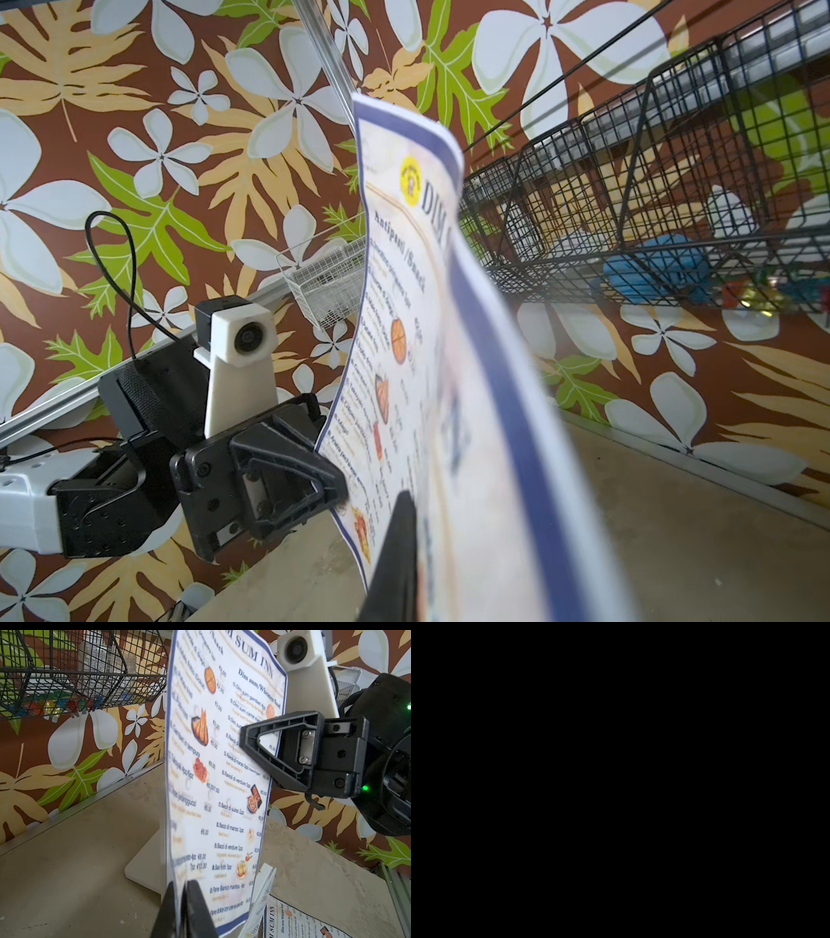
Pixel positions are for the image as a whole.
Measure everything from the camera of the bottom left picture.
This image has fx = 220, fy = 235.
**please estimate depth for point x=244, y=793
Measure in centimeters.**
17.2 centimeters.

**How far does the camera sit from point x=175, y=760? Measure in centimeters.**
10.1 centimeters.

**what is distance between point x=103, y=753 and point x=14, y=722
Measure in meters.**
0.222 meters.

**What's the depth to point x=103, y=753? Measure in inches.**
21.2 inches.

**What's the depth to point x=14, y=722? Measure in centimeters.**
32.3 centimeters.

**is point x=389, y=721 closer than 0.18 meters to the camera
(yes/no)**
No.

